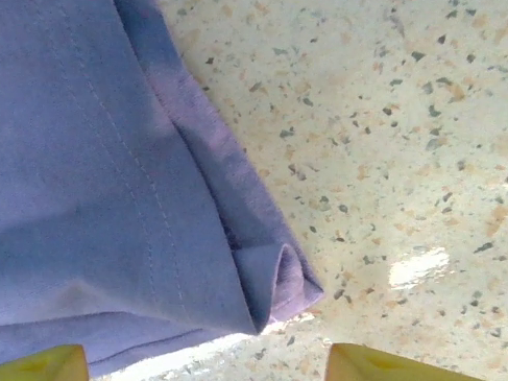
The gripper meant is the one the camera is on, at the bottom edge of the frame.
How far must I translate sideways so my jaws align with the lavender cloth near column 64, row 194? left by 1.6 inches
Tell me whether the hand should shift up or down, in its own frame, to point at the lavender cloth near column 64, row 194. up
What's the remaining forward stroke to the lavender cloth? 1.6 inches
